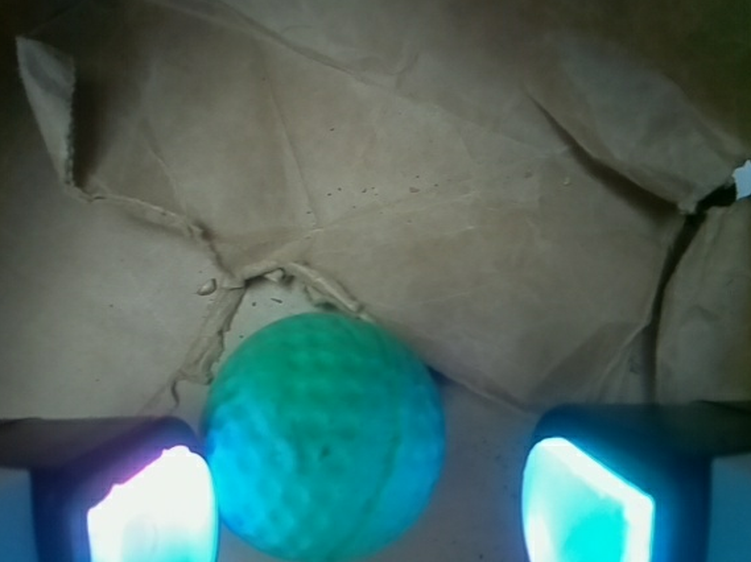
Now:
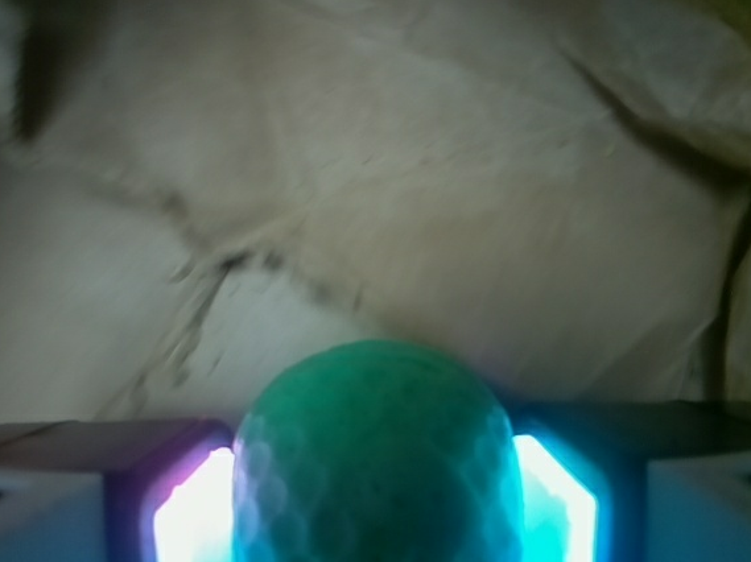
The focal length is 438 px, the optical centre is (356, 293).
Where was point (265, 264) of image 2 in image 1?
[280, 281]
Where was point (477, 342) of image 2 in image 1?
[455, 343]
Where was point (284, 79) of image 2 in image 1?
[293, 120]
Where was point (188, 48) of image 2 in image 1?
[209, 91]
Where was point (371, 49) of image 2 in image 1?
[367, 93]
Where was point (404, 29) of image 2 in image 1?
[395, 76]
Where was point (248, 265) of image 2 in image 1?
[266, 282]
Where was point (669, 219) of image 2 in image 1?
[614, 240]
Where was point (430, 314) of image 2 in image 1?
[418, 321]
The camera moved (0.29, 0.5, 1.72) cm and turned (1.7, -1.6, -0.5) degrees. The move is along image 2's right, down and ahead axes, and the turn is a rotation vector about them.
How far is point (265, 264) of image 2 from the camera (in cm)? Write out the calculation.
In image 1: (280, 281)
Lens distortion: small
With the camera's turn undone = (280, 281) rotated by (-1.7, 1.6, 0.5) degrees = (293, 293)
Shift in y = 293 - 264 = 29 px
Pixels from centre = 293 - 293 = 0 px
Depth = (focal length * move down - pixels from centre * move ahead) / shift = (438 * 0.5 - 0 * 1.72) / 29 = (219 - 0) / 29 = 219 / 29 = 7.6 cm
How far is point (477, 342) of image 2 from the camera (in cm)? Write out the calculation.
In image 1: (455, 343)
Lens distortion: small
With the camera's turn undone = (455, 343) rotated by (-1.7, 1.6, 0.5) degrees = (468, 358)
Shift in y = 358 - 342 = 16 px
Pixels from centre = 358 - 293 = 65 px
Depth = (focal length * move down - pixels from centre * move ahead) / shift = (438 * 0.5 - 65 * 1.72) / 16 = (219 - 111.8) / 16 = 107.2 / 16 = 6.7 cm
